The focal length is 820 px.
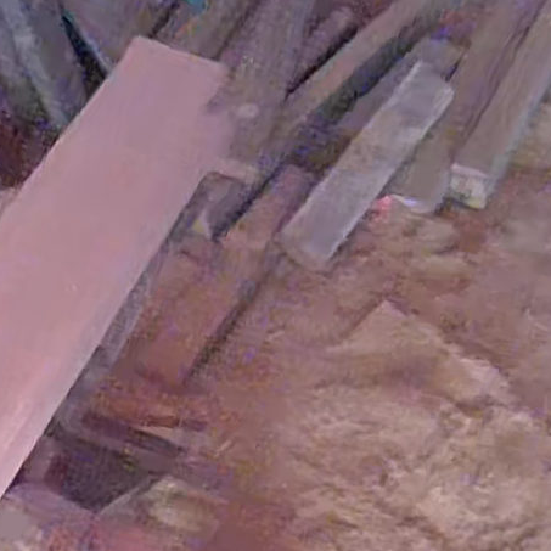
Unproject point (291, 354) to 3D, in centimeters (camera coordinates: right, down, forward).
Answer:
(2.9, 14.2, 146.5)

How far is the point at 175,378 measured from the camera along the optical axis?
1.39 meters

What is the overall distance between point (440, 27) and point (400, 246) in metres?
0.46

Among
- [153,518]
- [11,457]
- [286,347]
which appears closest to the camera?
[11,457]

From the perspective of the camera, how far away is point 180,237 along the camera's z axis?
4.972ft

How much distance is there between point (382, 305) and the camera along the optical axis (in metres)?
1.51

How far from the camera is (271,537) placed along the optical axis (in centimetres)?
133.1

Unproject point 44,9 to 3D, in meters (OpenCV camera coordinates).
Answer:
(-0.432, -0.498, 1.576)

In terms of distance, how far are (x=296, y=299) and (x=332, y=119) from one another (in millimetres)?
366

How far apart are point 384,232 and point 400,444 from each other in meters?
0.42

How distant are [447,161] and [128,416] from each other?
760mm

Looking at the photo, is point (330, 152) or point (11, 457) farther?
point (330, 152)

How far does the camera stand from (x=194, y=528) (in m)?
1.32

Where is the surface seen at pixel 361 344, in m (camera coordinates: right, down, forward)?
(0.157, 0.126, 1.483)

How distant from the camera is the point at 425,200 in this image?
5.137 feet

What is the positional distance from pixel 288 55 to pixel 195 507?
0.88m

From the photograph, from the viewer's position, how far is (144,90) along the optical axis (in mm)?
674

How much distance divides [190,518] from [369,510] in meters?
0.30

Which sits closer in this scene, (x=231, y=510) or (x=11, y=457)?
(x=11, y=457)

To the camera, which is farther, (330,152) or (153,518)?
(330,152)

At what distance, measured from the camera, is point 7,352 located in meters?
0.61

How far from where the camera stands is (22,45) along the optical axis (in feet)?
5.15

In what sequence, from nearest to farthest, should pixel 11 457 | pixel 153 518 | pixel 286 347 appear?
pixel 11 457 < pixel 153 518 < pixel 286 347
